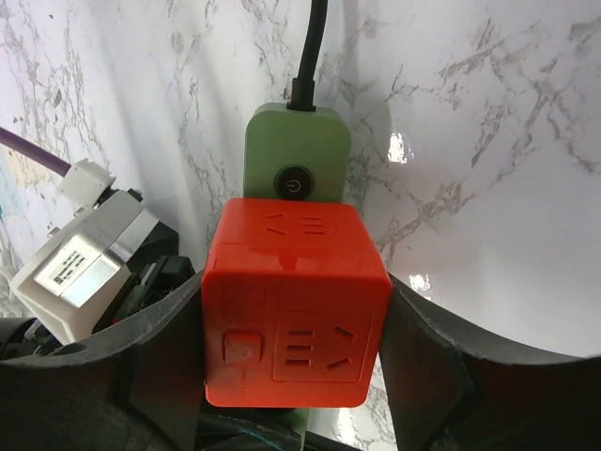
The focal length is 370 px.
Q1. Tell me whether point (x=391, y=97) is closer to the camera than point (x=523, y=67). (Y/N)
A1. N.

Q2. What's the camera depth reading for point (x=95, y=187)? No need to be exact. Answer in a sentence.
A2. The scene depth at point (x=95, y=187) is 16 cm.

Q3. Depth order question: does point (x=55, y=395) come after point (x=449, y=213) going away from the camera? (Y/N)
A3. N.

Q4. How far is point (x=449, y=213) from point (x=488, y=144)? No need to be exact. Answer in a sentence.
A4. Between point (x=449, y=213) and point (x=488, y=144), the distance is 3 cm.

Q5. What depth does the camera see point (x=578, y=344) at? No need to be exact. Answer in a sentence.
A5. Point (x=578, y=344) has a depth from the camera of 15 cm.

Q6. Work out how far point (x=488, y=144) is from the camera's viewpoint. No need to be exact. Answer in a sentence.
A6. From the lens, point (x=488, y=144) is about 15 cm away.

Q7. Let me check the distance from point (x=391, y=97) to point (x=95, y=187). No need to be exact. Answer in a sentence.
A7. The distance separating point (x=391, y=97) and point (x=95, y=187) is roughly 14 cm.

